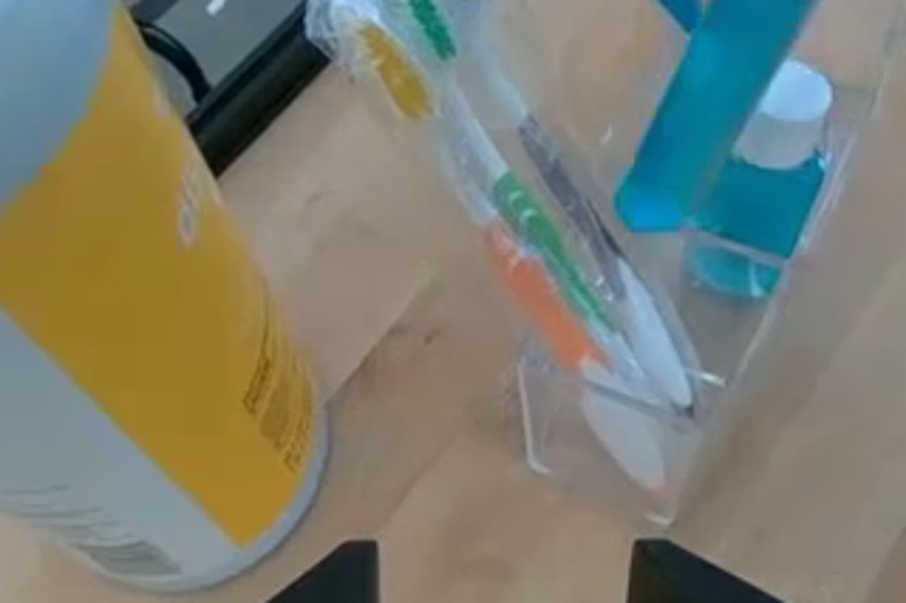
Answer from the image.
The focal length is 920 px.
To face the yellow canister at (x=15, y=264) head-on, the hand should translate 82 millimeters to the left and 24 millimeters up.
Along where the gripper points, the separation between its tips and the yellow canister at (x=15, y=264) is 67 millimeters.
